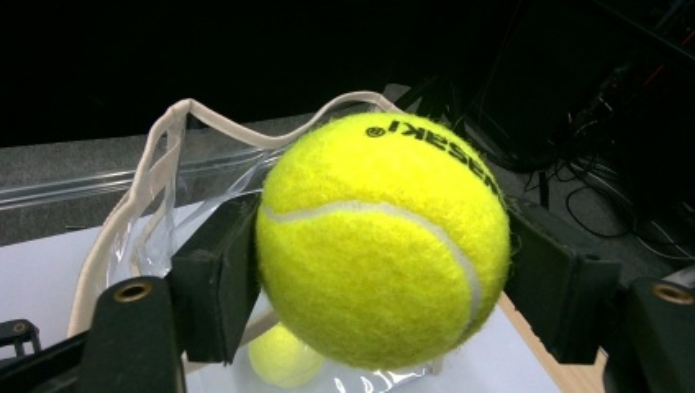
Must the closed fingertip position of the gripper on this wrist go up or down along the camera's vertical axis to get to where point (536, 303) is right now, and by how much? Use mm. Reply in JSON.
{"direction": "down", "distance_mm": 17}

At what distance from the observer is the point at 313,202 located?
0.07 m

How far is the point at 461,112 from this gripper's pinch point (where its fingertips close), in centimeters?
149.9

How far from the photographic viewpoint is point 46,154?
1215 millimetres

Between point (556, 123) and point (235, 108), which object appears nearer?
point (235, 108)

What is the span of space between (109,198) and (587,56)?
167.3 cm

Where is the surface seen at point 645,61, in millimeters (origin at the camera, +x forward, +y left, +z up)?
(1426, -1202, 543)

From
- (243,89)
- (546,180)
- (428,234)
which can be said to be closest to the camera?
(428,234)

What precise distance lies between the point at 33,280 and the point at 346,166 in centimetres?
39.9

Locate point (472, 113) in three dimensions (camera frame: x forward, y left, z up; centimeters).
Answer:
(158.3, -56.1, 36.6)

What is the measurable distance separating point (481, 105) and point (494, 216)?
1.59 m

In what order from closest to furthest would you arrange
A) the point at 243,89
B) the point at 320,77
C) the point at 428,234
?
the point at 428,234, the point at 243,89, the point at 320,77

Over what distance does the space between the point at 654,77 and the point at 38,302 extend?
199.2 cm

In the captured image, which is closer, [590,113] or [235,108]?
[235,108]

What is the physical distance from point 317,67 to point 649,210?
146.7 cm

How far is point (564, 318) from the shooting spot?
70 millimetres

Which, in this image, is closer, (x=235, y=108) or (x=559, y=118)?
(x=235, y=108)

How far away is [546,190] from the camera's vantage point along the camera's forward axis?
1.50 meters

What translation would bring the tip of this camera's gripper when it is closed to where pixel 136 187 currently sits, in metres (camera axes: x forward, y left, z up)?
(0.073, 0.119, 0.011)

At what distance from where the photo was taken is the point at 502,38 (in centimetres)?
127.7

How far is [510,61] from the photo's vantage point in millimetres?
1374

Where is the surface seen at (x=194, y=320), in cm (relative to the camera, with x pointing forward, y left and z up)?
(6.8, 2.9, -2.4)

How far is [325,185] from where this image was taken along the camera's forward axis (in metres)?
0.07

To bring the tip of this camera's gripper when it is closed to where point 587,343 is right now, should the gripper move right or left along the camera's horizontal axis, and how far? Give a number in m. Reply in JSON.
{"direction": "right", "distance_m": 0.039}

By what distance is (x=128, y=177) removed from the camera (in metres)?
1.22

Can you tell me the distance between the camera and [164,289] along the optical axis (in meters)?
0.06
